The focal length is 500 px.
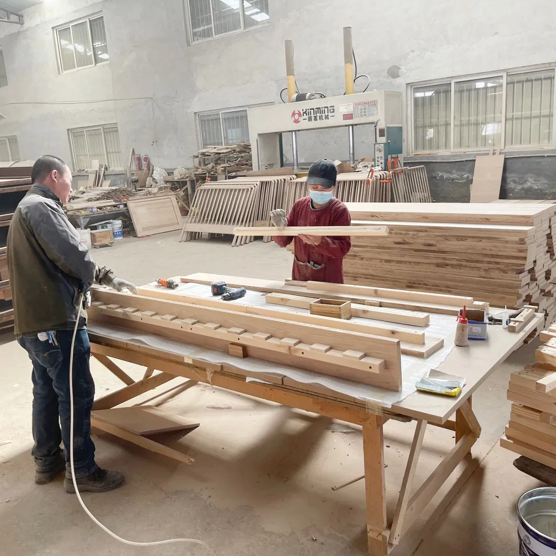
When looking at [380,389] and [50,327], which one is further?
[50,327]

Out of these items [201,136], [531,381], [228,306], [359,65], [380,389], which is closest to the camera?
[380,389]

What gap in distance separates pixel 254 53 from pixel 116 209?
4.61 metres

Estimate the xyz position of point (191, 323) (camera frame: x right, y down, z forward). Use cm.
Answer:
(-43, 22, 243)

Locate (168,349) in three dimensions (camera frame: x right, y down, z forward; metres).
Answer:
(-0.54, 0.35, 2.44)

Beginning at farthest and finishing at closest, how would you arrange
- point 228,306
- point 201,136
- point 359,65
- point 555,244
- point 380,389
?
point 201,136 → point 359,65 → point 555,244 → point 228,306 → point 380,389

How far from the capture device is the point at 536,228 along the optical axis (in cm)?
379

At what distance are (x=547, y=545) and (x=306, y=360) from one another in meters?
1.06

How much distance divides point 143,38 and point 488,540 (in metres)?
13.8

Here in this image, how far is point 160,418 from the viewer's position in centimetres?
309

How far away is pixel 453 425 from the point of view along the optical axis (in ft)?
9.23

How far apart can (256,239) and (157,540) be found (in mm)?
7718

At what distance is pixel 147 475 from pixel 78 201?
972cm

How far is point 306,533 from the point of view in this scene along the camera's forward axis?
2273 mm

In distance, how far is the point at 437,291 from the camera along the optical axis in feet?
13.8

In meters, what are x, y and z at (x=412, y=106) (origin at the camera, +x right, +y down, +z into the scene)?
(2.44, -3.11, 8.98)

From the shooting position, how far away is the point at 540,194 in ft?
26.0

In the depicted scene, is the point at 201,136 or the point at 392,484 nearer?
the point at 392,484

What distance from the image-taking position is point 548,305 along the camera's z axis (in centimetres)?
432

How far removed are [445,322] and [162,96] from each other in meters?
12.3

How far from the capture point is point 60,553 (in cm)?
225

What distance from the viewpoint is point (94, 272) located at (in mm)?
2518

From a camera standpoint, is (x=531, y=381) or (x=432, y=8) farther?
(x=432, y=8)
